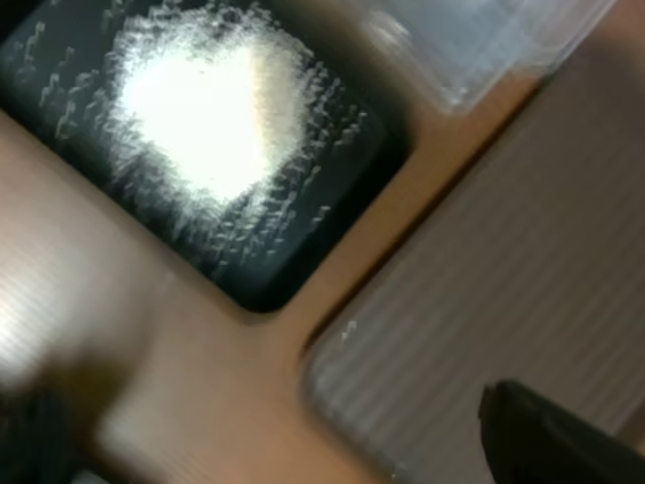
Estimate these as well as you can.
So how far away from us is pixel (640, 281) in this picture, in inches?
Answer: 19.8 in.
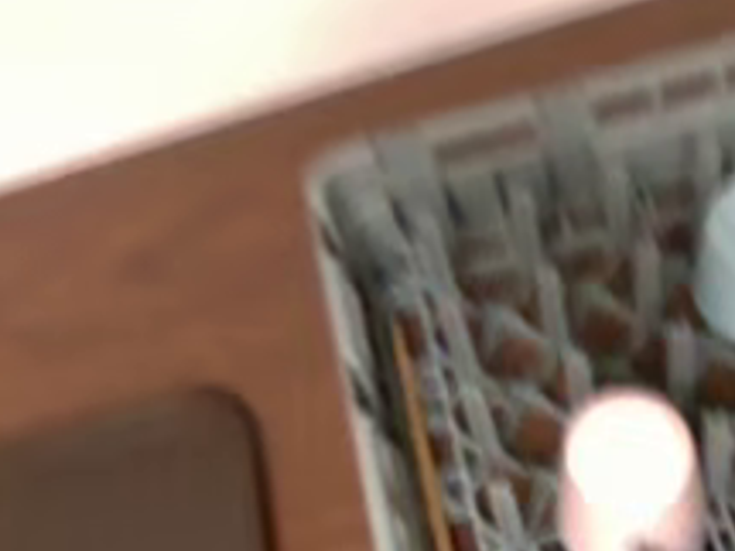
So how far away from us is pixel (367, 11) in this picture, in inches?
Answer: 29.2 in.
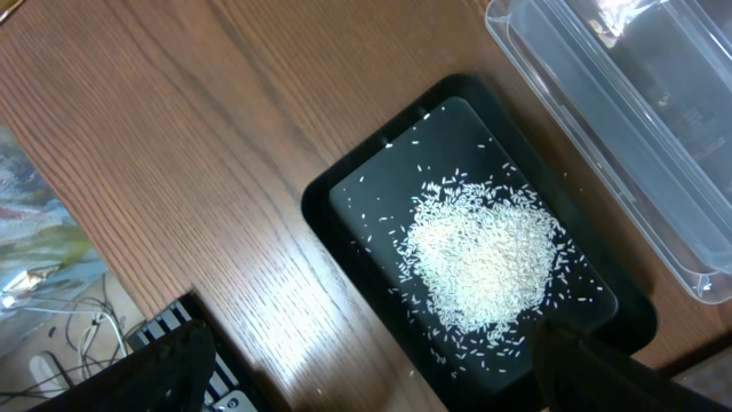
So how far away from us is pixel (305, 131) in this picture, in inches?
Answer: 14.2 in.
